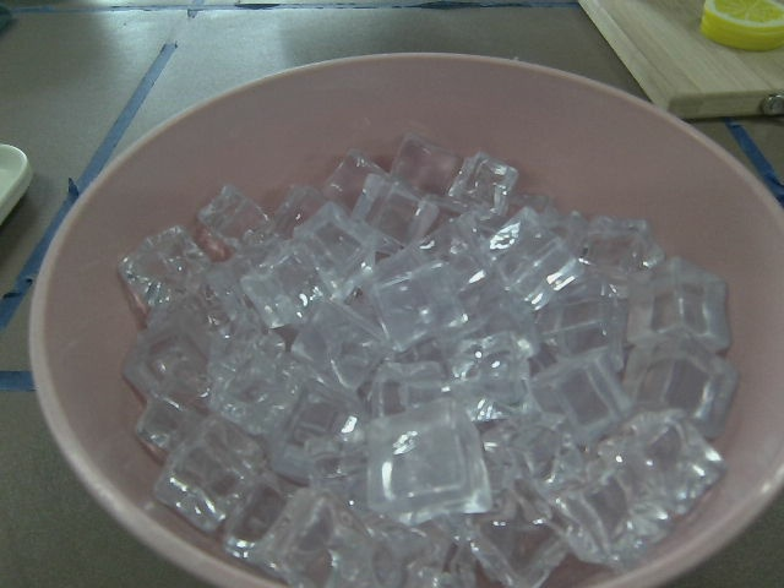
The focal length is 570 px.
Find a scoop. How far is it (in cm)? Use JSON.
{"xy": [15, 165], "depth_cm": 33.1}
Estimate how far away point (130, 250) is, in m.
0.180
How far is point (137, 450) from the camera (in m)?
0.142
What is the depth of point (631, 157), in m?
0.205
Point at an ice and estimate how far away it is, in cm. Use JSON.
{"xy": [414, 486], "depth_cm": 13.9}
